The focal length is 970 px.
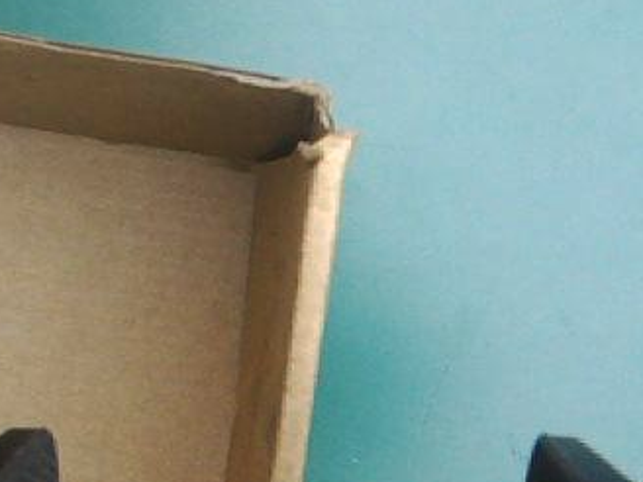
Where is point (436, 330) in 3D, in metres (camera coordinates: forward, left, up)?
(0.256, -0.030, -0.023)

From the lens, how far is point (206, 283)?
0.24 meters

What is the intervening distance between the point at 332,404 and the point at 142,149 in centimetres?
8.3

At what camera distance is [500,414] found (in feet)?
0.84

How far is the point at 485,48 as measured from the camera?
0.26m

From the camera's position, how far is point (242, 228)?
9.66 inches

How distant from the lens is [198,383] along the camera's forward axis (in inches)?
9.57

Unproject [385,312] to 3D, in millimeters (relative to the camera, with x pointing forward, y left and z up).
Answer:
(255, -17, -19)

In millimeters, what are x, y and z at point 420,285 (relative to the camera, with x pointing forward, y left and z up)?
(256, -26, -12)

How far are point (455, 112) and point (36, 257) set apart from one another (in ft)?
0.37

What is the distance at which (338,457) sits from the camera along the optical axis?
0.837 feet

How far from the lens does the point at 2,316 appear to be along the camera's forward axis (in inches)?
9.43

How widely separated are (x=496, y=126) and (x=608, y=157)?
0.098ft

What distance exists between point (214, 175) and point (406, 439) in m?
0.09

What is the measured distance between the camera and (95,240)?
0.24 metres

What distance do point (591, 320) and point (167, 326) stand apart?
4.33 inches

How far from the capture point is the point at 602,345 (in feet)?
0.84
